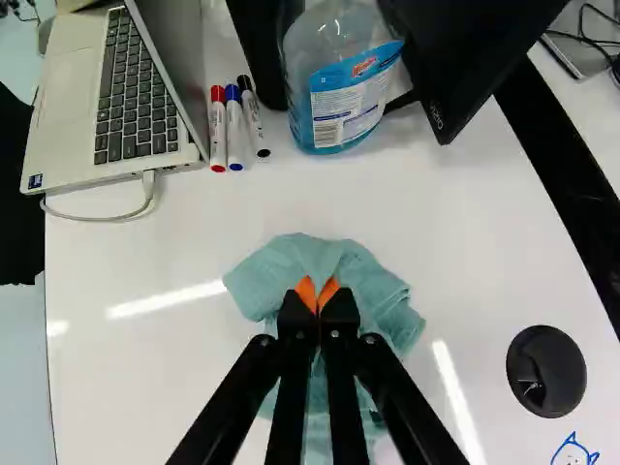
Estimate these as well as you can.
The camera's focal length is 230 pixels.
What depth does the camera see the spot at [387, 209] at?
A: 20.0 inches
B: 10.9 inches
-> B
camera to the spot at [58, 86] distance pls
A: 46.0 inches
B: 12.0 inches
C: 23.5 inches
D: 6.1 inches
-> B
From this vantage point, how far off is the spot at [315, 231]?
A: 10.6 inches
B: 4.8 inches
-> A
